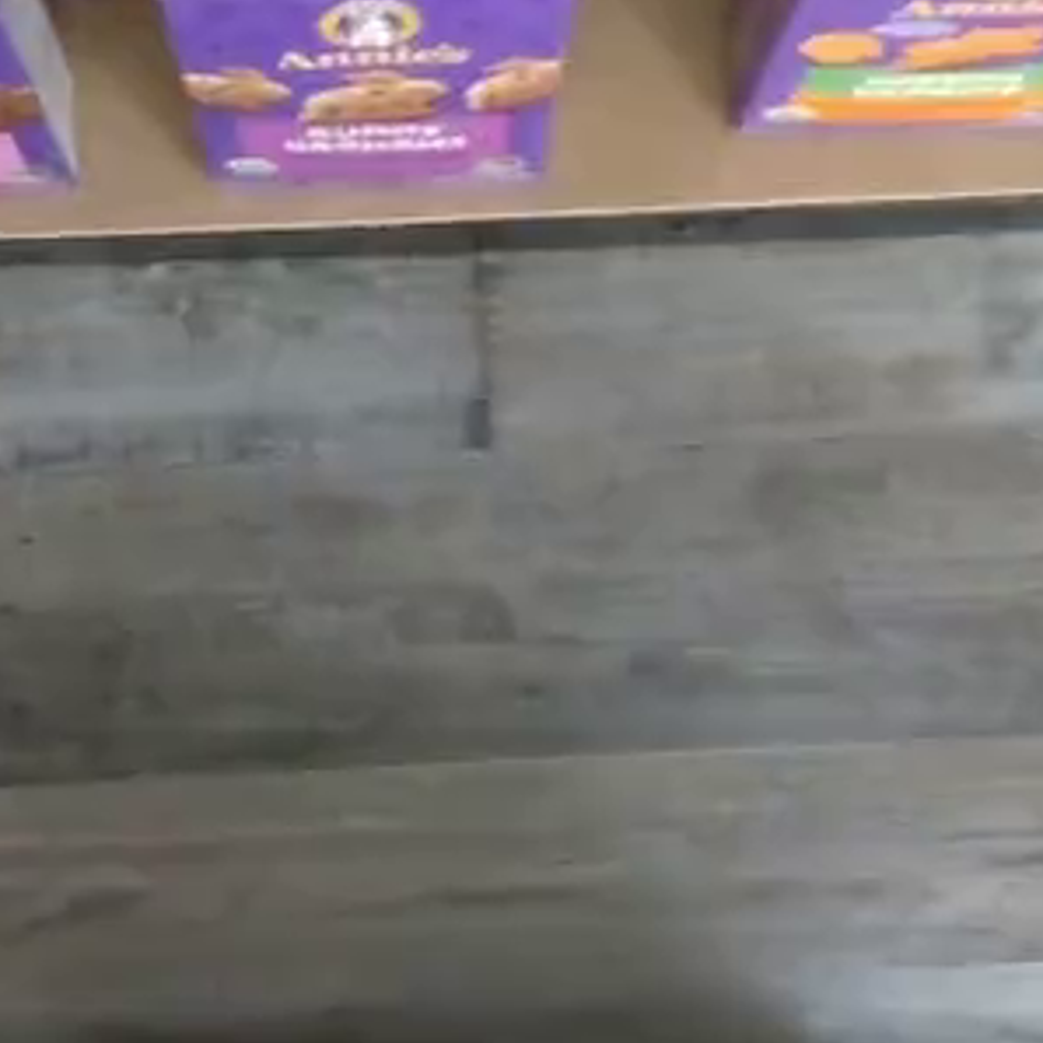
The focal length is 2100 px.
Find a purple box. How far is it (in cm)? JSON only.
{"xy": [327, 64], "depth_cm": 75.5}
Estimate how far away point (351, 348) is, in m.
0.961
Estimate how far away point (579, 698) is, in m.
0.951
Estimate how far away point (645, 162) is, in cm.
88.7
